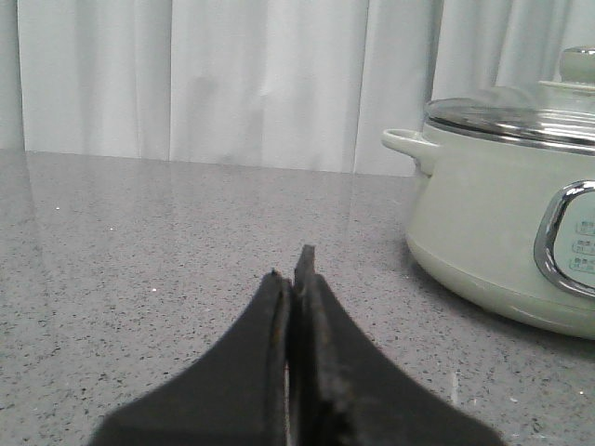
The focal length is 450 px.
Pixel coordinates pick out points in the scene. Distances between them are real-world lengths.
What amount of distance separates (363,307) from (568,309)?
0.134m

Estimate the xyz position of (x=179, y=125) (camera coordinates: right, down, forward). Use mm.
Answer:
(-198, -128, 762)

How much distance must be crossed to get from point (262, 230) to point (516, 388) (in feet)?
0.942

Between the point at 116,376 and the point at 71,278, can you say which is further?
the point at 71,278

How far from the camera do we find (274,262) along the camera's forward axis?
0.411 metres

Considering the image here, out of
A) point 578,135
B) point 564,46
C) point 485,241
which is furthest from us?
point 564,46

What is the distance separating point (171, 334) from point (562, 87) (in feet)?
1.101

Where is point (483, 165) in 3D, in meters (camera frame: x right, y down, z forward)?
(0.126, -0.025, 0.311)

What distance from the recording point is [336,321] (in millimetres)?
89

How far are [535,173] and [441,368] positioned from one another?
134 mm

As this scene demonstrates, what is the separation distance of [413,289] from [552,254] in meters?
0.120

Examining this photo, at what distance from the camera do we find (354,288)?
1.224ft

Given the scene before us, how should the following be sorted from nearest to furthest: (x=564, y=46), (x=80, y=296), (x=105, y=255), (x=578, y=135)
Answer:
(x=578, y=135)
(x=80, y=296)
(x=105, y=255)
(x=564, y=46)

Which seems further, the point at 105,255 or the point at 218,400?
the point at 105,255

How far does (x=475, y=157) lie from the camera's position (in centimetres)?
31.5

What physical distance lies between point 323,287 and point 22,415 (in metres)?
0.202

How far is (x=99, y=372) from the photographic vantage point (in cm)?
25.8

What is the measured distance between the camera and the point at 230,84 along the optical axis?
29.22 inches

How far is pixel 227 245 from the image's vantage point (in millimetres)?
443

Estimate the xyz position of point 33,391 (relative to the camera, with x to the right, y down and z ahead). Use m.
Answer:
(-0.139, 0.099, 0.240)

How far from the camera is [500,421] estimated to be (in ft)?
0.785

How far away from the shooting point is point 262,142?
0.775 meters

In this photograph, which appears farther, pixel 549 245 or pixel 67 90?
pixel 67 90
